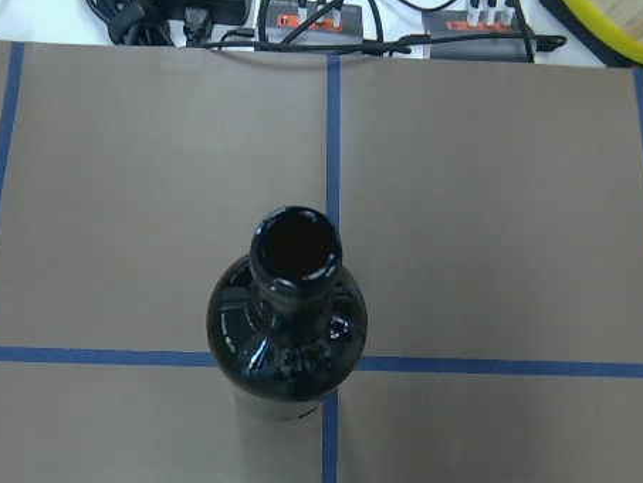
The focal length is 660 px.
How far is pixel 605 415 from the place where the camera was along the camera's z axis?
43.9 centimetres

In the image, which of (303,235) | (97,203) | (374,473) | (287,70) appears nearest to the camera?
(303,235)

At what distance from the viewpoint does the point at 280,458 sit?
1.353 ft

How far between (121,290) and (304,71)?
21.6 cm

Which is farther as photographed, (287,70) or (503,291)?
(287,70)

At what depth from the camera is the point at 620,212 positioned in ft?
1.613

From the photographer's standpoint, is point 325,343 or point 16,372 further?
point 16,372

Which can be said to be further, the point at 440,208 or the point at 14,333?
the point at 440,208

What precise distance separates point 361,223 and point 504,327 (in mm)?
122

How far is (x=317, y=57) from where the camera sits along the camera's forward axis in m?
0.518

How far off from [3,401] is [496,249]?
0.348 m

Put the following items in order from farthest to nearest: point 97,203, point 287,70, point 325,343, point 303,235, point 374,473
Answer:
point 287,70, point 97,203, point 374,473, point 325,343, point 303,235

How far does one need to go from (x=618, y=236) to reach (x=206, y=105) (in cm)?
31.6

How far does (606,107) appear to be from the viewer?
521mm

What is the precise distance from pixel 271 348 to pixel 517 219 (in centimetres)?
28.2

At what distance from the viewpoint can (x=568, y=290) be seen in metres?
0.468

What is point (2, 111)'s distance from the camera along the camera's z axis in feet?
1.582

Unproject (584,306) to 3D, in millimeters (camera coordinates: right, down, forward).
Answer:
(183, 45, 464)

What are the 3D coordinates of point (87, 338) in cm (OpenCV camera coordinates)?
(-15.5, 6.4, 42.9)

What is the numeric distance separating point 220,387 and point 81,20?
14.50 inches

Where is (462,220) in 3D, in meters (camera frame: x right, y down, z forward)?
(0.101, -0.015, 0.480)

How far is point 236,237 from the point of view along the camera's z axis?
46.2 cm

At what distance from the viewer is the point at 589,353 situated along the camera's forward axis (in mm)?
453
